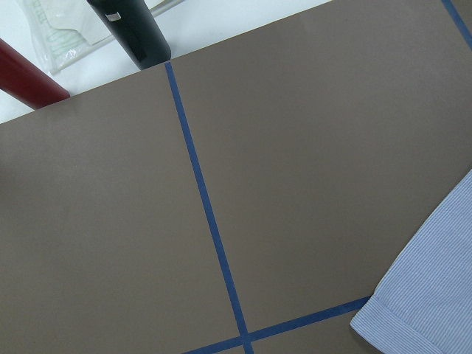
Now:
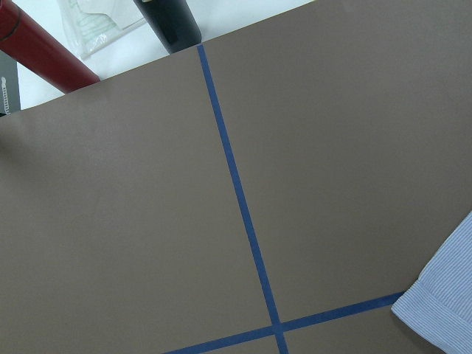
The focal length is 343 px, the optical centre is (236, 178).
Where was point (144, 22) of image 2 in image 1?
[114, 38]
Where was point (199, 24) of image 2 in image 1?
[169, 40]
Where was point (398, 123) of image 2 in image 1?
[356, 137]
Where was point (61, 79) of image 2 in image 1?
[29, 95]
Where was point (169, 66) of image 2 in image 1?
[137, 83]
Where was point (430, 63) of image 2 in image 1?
[384, 79]
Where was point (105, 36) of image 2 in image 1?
[74, 51]
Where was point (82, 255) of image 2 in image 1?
[51, 272]
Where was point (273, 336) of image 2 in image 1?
[242, 347]
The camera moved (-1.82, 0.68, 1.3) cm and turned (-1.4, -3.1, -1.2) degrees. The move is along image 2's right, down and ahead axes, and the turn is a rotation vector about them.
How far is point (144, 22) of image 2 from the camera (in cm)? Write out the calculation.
Same point in image 1: (114, 38)
Lens distortion: small
Corrected for the turn = (114, 38) rotated by (1.4, 3.1, 1.2) degrees = (136, 28)
Disparity in x = 136 - 144 = -8 px, too small to triangulate
Depth by eye ~ 66.1 cm
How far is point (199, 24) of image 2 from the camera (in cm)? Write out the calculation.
Same point in image 1: (169, 40)
Lens distortion: small
Corrected for the turn = (169, 40) rotated by (1.4, 3.1, 1.2) degrees = (190, 30)
Disparity in x = 190 - 199 = -9 px, too small to triangulate
Depth by eye ~ 63.5 cm
